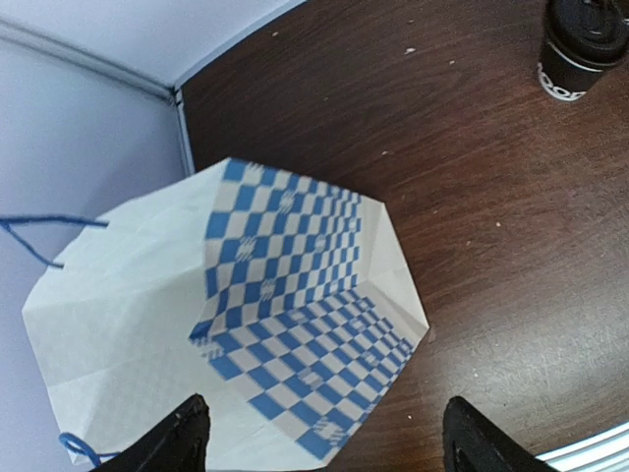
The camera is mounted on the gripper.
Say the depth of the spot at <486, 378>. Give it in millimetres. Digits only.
322
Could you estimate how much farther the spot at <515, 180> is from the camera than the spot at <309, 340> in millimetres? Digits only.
138
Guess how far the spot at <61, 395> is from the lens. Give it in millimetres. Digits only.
226
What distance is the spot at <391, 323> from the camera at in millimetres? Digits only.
270
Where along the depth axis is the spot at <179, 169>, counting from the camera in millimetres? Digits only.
511
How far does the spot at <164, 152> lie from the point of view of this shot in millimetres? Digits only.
508
